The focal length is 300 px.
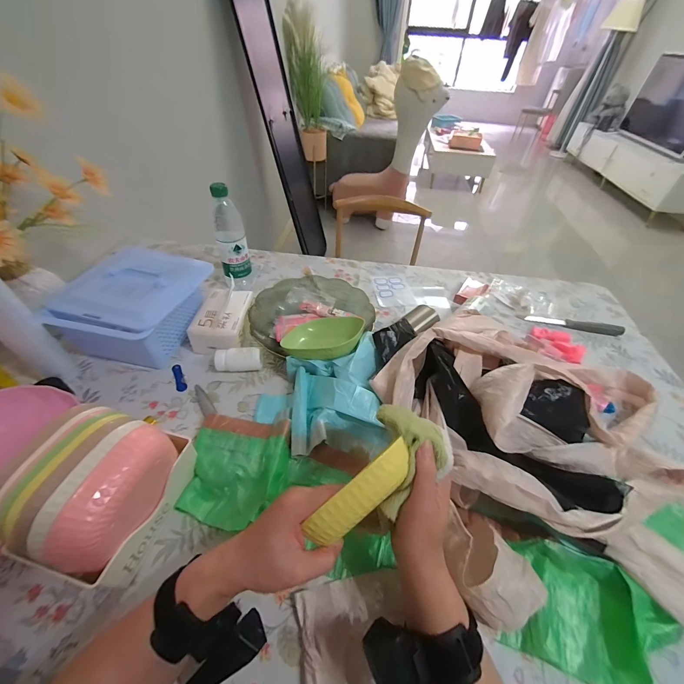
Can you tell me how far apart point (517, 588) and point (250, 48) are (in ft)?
6.046

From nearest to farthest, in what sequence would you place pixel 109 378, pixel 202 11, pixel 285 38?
pixel 109 378, pixel 202 11, pixel 285 38

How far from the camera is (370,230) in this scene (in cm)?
258.4

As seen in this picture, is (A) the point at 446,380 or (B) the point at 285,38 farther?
(B) the point at 285,38

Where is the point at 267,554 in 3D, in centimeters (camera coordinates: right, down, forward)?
(-6.3, 17.7, 25.4)

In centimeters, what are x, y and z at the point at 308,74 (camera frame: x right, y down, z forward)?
(-22.6, -181.9, 206.6)

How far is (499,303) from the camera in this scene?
728mm

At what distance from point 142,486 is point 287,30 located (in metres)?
2.561

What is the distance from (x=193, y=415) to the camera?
1.621ft

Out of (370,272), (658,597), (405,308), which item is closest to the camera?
(658,597)

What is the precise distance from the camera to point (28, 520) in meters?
0.267

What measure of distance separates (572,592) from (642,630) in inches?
2.28

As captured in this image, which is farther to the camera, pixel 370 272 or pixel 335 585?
pixel 370 272

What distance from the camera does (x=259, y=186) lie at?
1791 mm

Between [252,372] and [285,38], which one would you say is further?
[285,38]

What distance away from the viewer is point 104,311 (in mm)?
494

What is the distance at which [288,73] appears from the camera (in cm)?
200.3

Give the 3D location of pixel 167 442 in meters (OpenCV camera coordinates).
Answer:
(-0.207, 0.119, 0.362)

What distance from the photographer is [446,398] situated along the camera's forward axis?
17.09 inches

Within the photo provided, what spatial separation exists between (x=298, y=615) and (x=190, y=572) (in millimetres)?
133

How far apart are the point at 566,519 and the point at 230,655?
1.191ft

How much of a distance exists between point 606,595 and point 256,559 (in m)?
0.396

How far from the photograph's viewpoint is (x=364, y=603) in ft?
1.099
